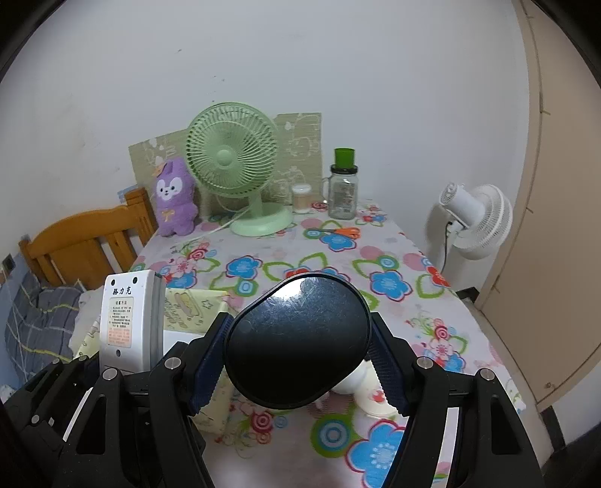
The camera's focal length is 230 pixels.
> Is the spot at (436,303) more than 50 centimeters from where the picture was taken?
No.
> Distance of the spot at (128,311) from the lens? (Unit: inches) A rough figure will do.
4 inches from the camera.
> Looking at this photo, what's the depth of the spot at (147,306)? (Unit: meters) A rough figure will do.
The depth is 0.11 meters.
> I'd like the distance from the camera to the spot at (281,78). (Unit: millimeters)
I'd estimate 490 millimeters.
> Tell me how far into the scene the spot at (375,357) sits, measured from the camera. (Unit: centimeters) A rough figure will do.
It's about 10 centimeters away.
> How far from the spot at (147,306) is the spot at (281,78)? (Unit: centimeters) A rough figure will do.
About 64 centimeters, straight-line.
